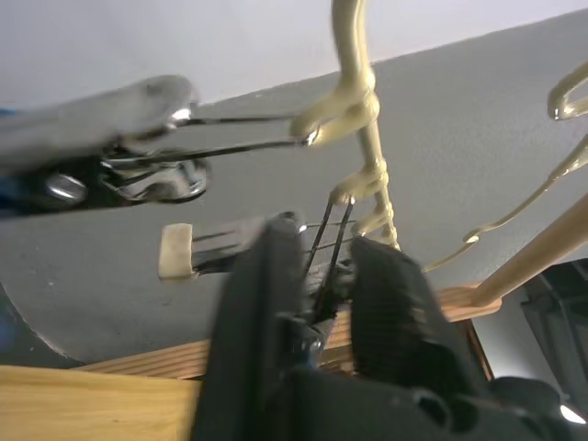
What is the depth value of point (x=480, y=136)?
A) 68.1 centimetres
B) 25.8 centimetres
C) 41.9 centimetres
A)
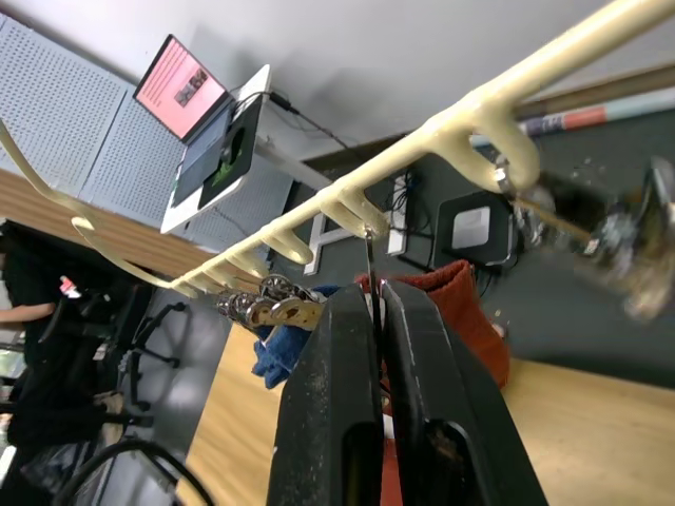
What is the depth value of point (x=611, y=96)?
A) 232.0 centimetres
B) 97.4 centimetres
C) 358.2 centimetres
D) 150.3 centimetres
B)
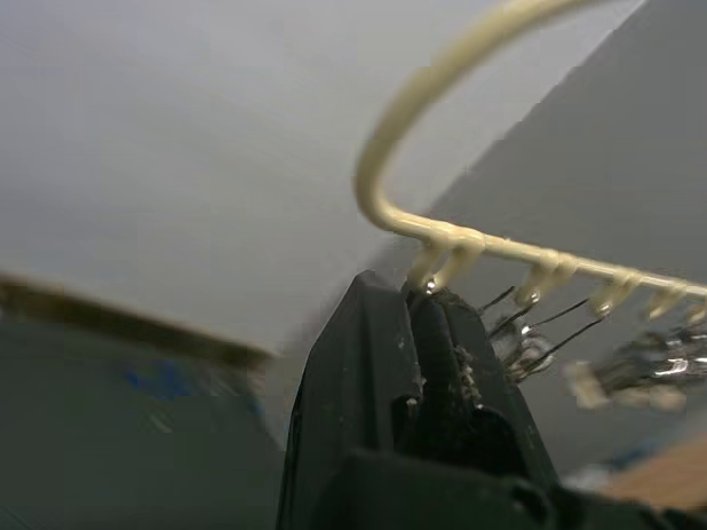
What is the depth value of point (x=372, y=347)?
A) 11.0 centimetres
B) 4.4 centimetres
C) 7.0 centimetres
C)
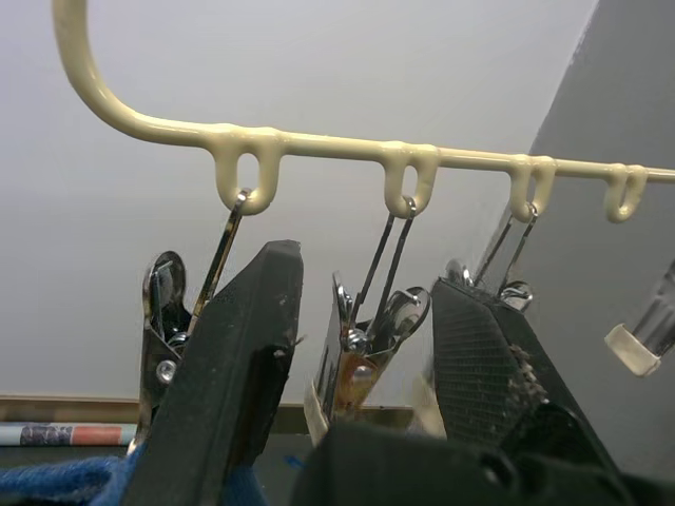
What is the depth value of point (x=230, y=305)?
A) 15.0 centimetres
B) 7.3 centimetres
B)
